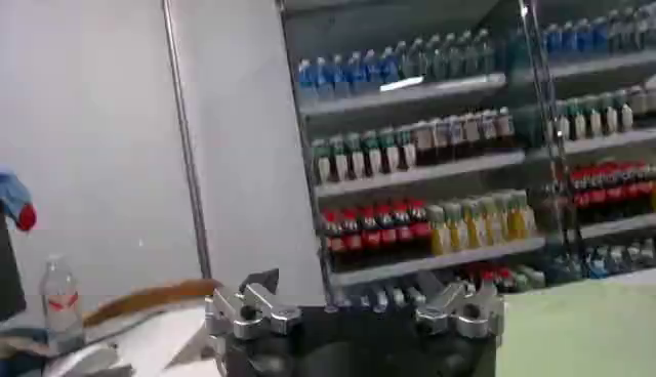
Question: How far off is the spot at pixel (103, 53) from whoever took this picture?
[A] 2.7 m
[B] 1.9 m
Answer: [B] 1.9 m

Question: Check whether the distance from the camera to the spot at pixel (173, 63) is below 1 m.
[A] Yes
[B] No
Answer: [B] No

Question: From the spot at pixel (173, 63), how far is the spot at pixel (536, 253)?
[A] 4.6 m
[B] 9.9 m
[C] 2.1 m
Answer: [C] 2.1 m

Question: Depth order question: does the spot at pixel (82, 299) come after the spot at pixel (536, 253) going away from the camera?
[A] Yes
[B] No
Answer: [A] Yes

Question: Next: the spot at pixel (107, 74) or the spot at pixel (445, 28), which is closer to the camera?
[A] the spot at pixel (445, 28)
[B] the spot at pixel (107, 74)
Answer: [A] the spot at pixel (445, 28)

